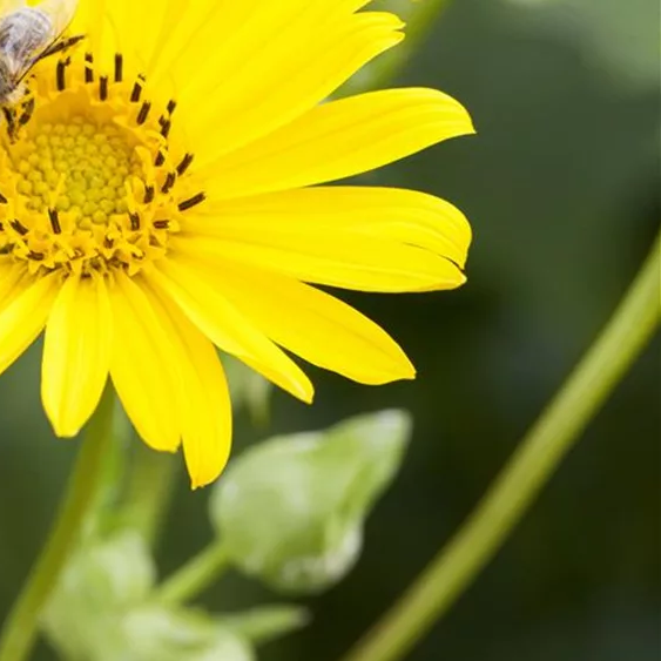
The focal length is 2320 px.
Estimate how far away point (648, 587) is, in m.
0.24
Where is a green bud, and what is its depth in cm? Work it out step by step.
Pixel: (307, 500)
Edges: (234, 561), (407, 416)
Size in the image = sqrt((407 - 234)**2 + (561 - 416)**2) = 226 px
True size ~ 1.9 cm
Depth = focal length * true size / size in the image = 2320 * 1.9 / 226 = 19.5 cm
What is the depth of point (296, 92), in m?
0.17
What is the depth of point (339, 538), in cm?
19.6
